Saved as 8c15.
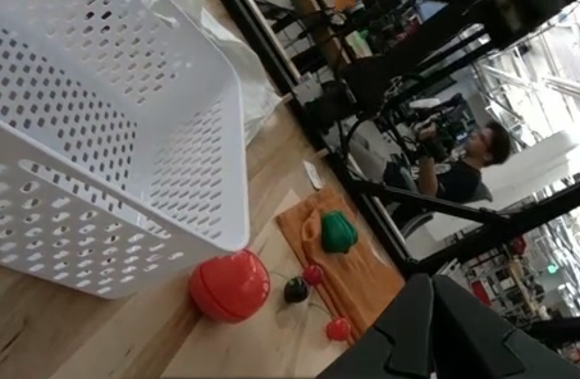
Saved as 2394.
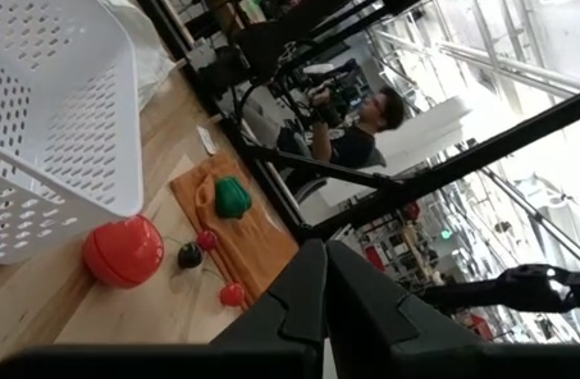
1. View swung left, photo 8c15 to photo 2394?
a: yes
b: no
b
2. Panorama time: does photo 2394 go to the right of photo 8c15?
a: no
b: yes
b
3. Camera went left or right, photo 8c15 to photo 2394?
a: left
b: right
b
